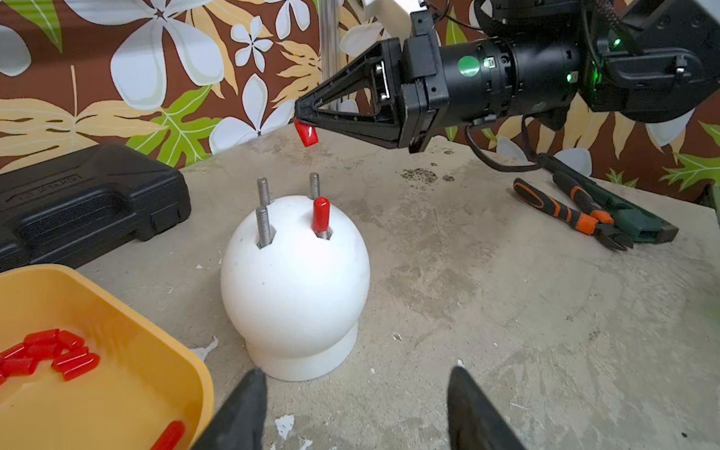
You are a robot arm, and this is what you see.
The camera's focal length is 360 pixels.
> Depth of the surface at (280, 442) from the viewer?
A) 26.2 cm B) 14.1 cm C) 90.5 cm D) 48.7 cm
A
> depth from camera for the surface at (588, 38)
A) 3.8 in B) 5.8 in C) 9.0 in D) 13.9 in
C
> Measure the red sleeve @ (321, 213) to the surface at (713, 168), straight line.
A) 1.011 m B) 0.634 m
B
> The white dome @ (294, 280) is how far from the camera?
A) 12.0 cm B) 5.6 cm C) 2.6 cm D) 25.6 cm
D
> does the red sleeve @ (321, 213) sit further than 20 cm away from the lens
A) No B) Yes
B
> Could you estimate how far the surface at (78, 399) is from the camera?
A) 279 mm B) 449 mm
A
